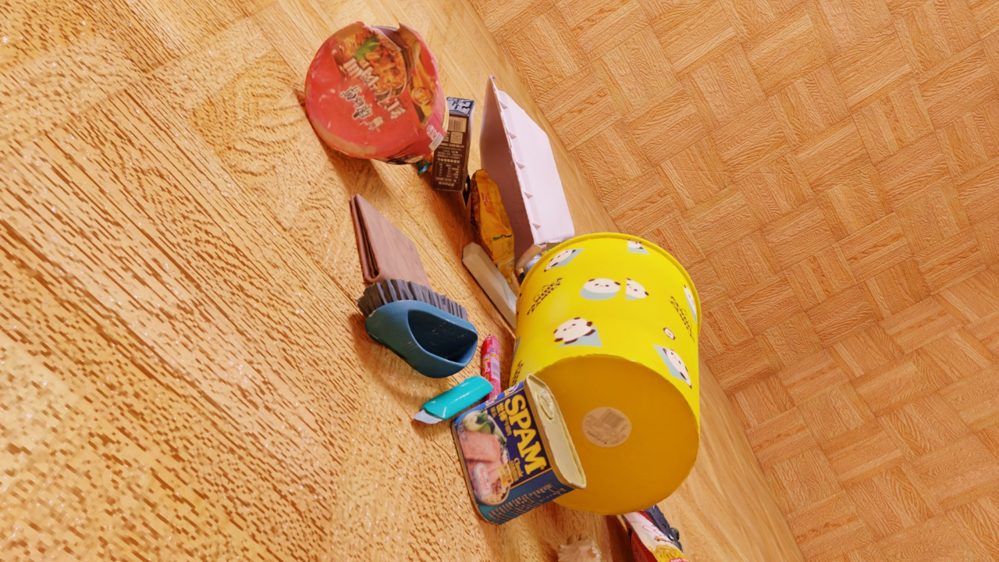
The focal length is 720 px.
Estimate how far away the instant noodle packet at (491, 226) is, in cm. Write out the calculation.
Edges: (474, 172), (511, 281)
Physical span ≈ 15.7 cm
Span in the image = √((511 - 474)² + (281 - 172)²) = 115 px
Distance from the camera = focal length · physical span / span in the image = 720 · 15.7 / 115 = 98.3 cm
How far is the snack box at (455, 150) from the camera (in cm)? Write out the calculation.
Edges: (455, 97), (448, 192)
Physical span ≈ 13.1 cm
Span in the image = √((455 - 448)² + (192 - 97)²) = 95 px
Distance from the camera = focal length · physical span / span in the image = 720 · 13.1 / 95 = 99.3 cm
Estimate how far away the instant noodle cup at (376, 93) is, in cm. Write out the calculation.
Edges: (304, 95), (444, 95)
Physical span ≈ 14.6 cm
Span in the image = 444 - 304 = 140 px
Distance from the camera = focal length · physical span / span in the image = 720 · 14.6 / 140 = 75.1 cm
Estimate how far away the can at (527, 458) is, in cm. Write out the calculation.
Edges: (490, 399), (538, 507)
Physical span ≈ 10.0 cm
Span in the image = √((538 - 490)² + (507 - 399)²) = 118 px
Distance from the camera = focal length · physical span / span in the image = 720 · 10.0 / 118 = 61.0 cm
